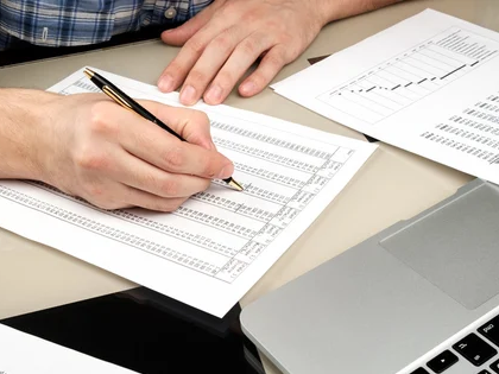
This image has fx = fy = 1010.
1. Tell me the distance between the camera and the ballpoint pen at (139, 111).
63.3 cm
